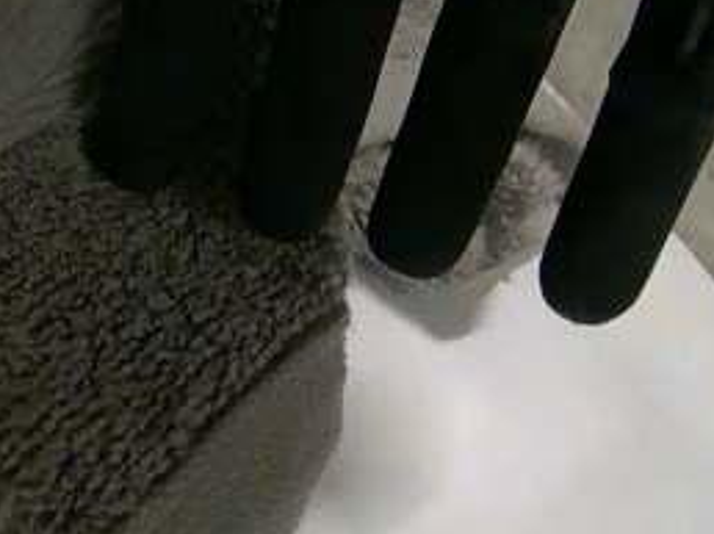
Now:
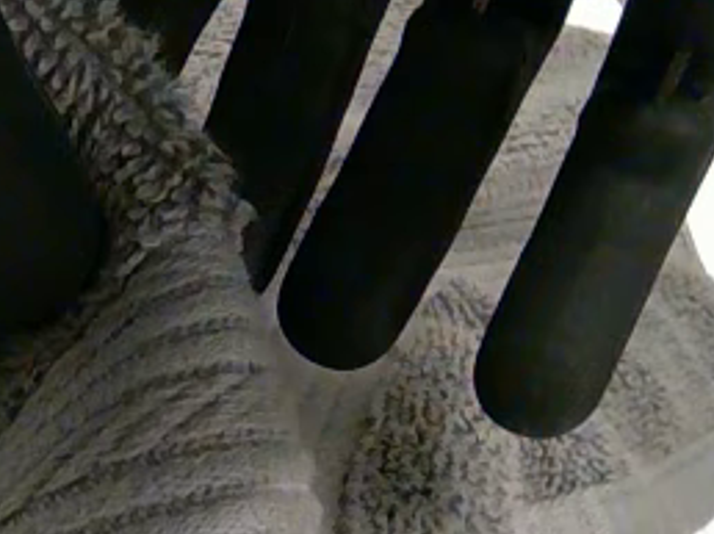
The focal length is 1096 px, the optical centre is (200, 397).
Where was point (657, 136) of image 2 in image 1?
moved
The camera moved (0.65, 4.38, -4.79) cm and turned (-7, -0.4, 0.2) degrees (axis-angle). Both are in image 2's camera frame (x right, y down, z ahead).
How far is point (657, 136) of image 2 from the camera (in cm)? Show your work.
Same point in image 1: it moved, so can't triangulate
Depth by eye ≈ 11.5 cm
